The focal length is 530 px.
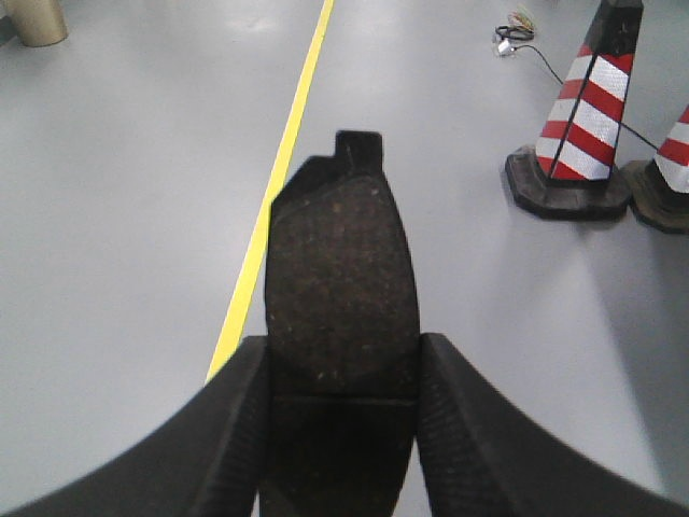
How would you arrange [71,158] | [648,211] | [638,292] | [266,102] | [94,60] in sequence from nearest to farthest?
[638,292] < [648,211] < [71,158] < [266,102] < [94,60]

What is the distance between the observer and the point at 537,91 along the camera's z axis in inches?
95.42

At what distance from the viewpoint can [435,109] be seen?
7.585ft

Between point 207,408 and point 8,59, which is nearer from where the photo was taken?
point 207,408

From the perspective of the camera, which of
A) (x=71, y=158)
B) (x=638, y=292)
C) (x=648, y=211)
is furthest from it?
(x=71, y=158)

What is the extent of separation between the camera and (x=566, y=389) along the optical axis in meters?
1.294

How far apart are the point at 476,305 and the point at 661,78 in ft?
5.855

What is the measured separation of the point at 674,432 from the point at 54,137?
7.573 ft

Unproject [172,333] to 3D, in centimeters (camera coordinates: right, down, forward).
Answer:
(-45.9, 24.6, 141.8)

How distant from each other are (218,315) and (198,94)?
4.411 ft

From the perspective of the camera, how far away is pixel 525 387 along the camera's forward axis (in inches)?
51.17

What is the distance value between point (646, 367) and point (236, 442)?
4.896ft

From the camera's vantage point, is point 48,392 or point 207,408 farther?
point 48,392

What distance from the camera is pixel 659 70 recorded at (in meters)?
2.570

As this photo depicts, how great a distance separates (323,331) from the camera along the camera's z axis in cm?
12.8

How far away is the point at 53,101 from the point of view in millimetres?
2388

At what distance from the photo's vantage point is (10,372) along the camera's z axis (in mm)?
1336

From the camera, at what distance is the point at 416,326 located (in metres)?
0.130

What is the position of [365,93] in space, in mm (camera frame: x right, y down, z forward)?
(93, -675, 2424)

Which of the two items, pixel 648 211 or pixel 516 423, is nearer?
pixel 516 423

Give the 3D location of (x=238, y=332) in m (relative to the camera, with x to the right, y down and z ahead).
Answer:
(-0.284, 0.243, 1.414)

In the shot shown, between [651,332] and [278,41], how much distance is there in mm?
2278

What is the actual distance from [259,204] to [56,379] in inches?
31.84
